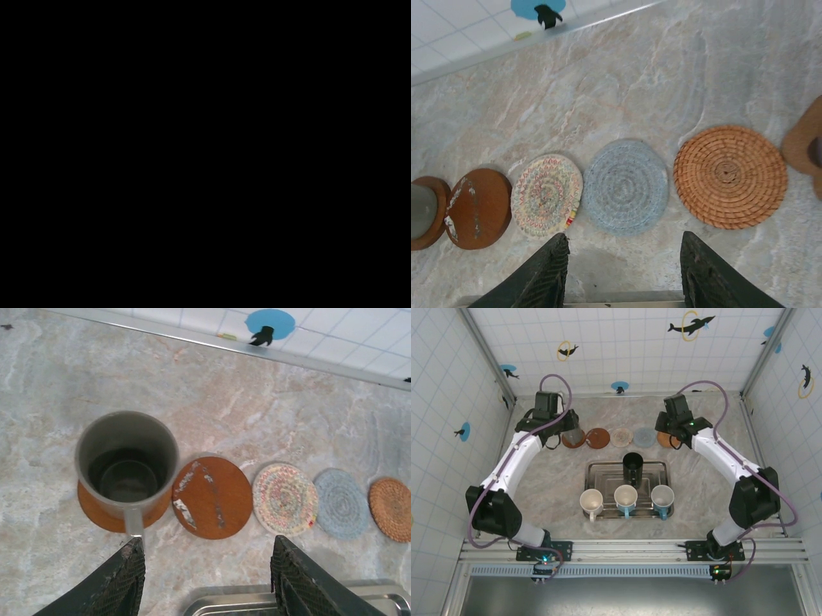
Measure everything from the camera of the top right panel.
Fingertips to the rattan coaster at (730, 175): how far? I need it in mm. 194 millimetres
